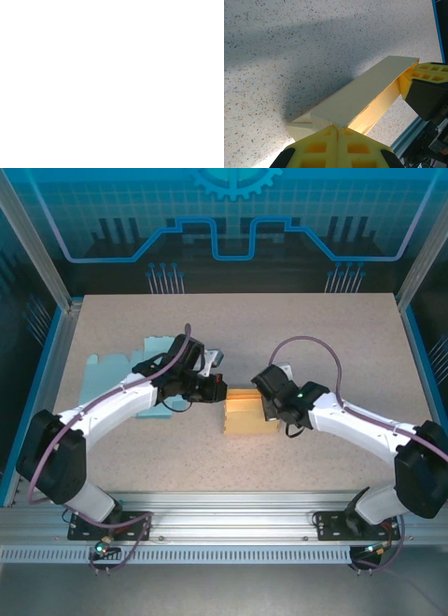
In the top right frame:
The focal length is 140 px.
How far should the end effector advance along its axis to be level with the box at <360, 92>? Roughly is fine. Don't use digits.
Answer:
Five centimetres.
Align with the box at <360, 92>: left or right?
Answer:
Right.
